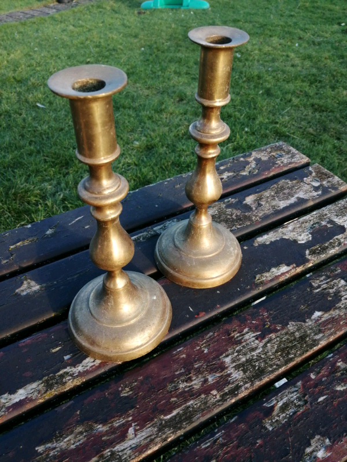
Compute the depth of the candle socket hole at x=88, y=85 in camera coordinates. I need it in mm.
~508 mm

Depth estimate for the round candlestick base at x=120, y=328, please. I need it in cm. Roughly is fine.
~61 cm

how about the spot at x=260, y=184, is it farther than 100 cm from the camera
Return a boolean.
false

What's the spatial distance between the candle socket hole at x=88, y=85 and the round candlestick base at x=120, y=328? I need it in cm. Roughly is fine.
~24 cm

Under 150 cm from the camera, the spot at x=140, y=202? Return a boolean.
true

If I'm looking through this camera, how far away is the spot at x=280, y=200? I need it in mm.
~809 mm

